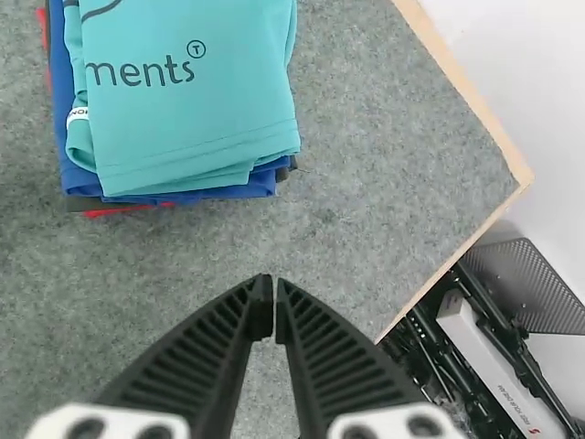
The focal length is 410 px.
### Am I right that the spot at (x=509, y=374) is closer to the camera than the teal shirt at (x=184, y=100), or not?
No

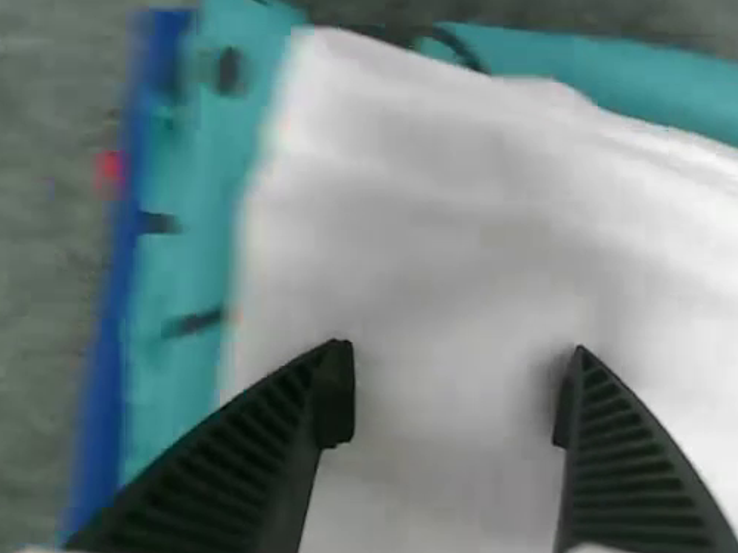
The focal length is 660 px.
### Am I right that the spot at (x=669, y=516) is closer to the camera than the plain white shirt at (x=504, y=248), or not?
Yes

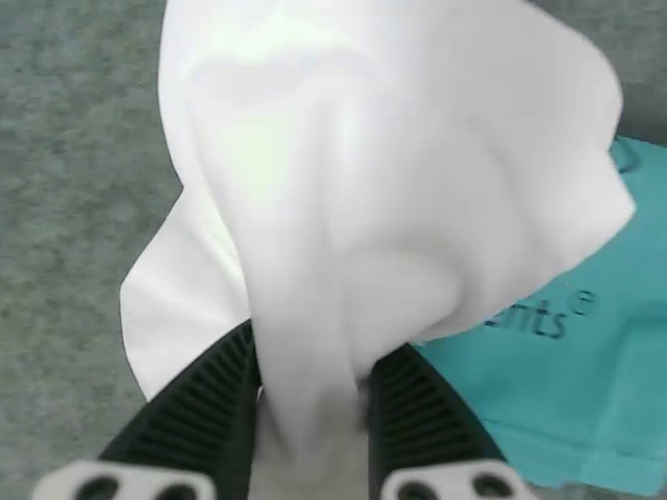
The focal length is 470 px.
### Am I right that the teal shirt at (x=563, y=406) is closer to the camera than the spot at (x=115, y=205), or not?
Yes

